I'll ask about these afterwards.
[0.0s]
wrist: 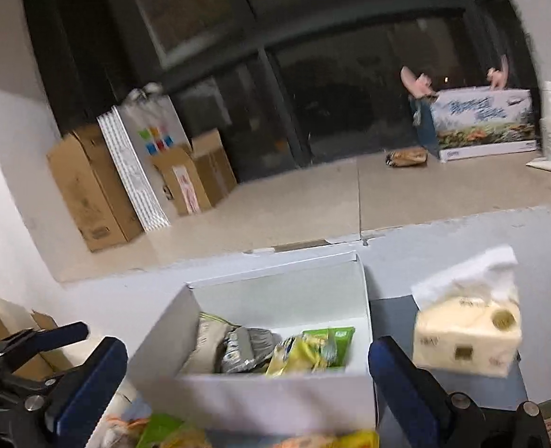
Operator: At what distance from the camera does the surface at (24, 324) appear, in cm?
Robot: 95.4
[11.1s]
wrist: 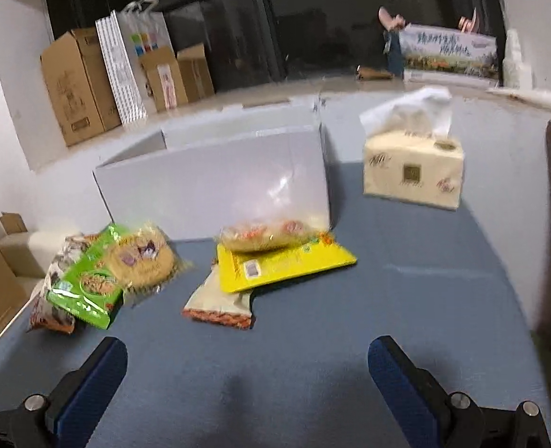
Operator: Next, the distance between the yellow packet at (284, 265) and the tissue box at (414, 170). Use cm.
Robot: 21.2
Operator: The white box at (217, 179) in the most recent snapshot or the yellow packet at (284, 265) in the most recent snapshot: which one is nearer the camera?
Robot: yellow packet
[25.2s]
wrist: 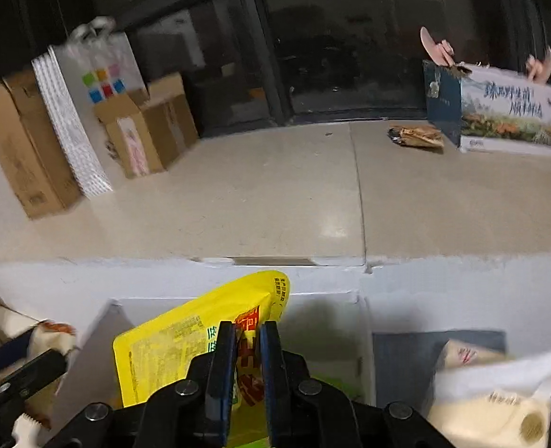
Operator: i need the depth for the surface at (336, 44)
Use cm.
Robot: 62.5
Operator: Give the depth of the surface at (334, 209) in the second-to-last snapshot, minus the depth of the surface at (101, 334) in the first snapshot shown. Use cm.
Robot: -40.6
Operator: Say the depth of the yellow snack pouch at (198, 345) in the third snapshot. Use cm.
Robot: 12.9
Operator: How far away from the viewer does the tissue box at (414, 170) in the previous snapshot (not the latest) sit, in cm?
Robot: 33.0
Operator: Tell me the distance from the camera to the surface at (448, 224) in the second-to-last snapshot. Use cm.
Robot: 30.4
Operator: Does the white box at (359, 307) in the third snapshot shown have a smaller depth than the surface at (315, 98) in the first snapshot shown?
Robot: Yes.
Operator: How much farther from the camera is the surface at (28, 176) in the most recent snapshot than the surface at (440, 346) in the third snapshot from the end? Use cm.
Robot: 27.7
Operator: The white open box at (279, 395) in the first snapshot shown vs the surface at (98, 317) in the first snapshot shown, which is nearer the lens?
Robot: white open box at (279, 395) in the first snapshot shown
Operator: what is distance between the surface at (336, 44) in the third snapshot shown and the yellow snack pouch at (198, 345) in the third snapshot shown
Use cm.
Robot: 74.2
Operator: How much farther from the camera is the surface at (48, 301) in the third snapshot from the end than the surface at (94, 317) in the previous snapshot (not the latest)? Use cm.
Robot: 58.1
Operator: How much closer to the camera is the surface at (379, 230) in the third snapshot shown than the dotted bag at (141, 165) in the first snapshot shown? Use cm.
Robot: 46.9
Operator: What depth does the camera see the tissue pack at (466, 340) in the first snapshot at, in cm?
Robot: 25.0
